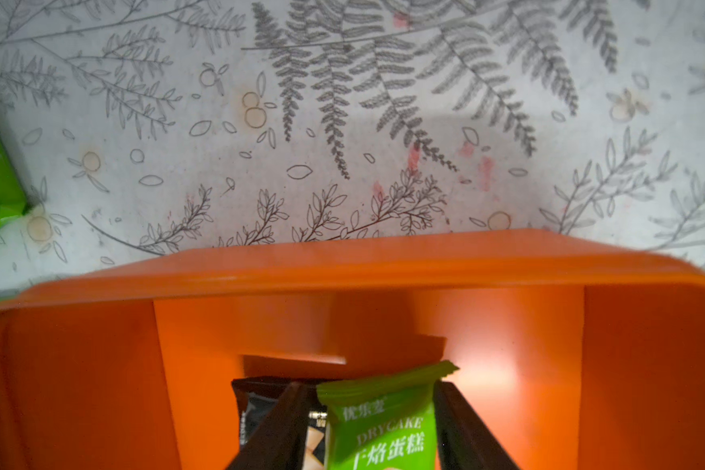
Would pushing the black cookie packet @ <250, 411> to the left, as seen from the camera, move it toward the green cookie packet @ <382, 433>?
no

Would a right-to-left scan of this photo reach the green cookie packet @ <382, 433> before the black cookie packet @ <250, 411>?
yes

